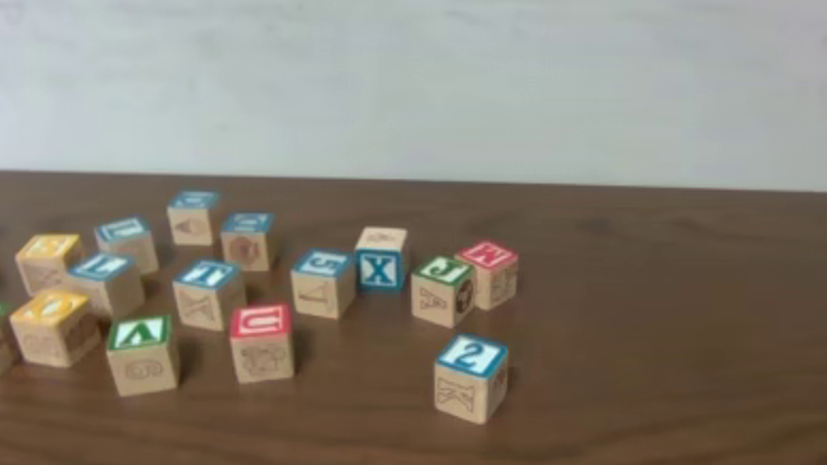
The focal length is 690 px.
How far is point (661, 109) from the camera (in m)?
0.587
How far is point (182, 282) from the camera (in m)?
0.407
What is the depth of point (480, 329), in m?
0.425
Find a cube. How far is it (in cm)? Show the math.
Pixel: (469, 363)
Endpoints: (459, 417), (481, 340)
Apparent span = sqrt((481 - 459)^2 + (417 - 340)^2) = 80 px
Physical span: about 4.1 cm
Depth = focal length * physical span / apparent span = 690 * 4.1 / 80 = 35.4 cm
